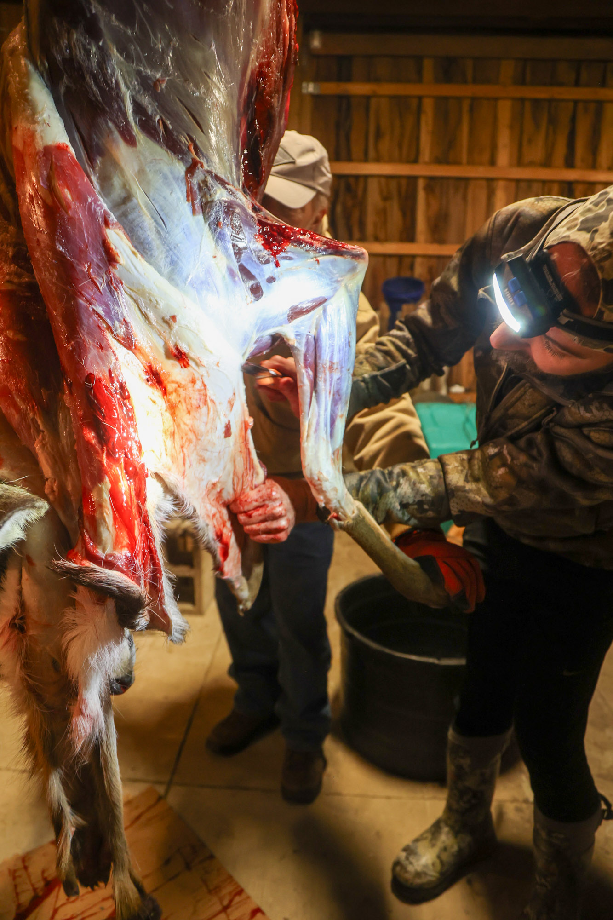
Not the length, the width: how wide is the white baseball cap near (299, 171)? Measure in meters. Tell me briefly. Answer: About 0.16 meters across.
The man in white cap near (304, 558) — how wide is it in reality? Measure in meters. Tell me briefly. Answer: Just about 0.56 meters.
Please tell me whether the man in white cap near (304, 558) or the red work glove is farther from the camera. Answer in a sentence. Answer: My answer is the man in white cap.
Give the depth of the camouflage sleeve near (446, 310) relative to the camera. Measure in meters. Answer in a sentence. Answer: It's 1.43 meters away.
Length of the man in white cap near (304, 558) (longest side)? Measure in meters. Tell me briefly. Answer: Approximately 1.54 meters.
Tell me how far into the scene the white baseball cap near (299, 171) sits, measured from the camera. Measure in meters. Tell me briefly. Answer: Looks like 1.66 meters.
